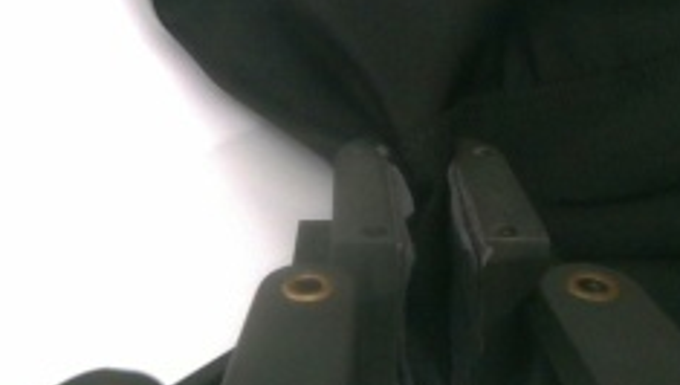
- depth separation point (120, 198) to point (528, 62) (cm): 3.1
- depth separation point (59, 351) to point (131, 82) (cm): 2.4
- point (166, 276) depth (from camera) (cm): 13.9
- point (120, 198) distance from point (59, 351) (cm): 3.4
- point (120, 334) z-depth (cm): 13.3
- camera range to point (18, 178) (cm): 14.2
- Euclidean distance point (166, 276) to point (18, 178) (cm): 4.1
